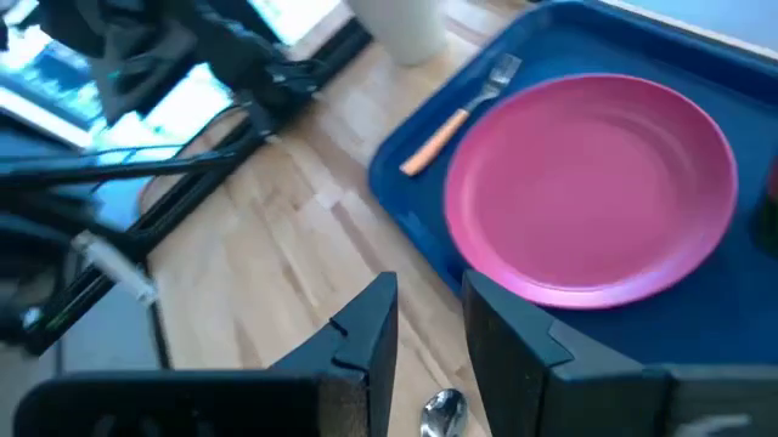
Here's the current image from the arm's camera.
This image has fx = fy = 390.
Input: How far back from the lens is the plate near x=592, y=176?
Output: 39.7 centimeters
Input: How far back from the lens is the spoon near x=444, y=412?
Output: 37.0 centimeters
Input: How far back from the lens is the tray near x=709, y=322?
Output: 31.5 centimeters
Input: Please report the up or down distance, in the wrist camera image, between the gripper's pointing line and the tray near x=709, y=322.
Output: down 13.3 centimeters
Input: What's the left-right and up-down distance between where the gripper is pointing and the spoon near x=444, y=412?
Output: right 3.3 centimeters / down 24.5 centimeters
Input: In which direction and by how much should the end effector translate sideways to align with the tray near x=709, y=322?
Output: right 24.2 centimeters
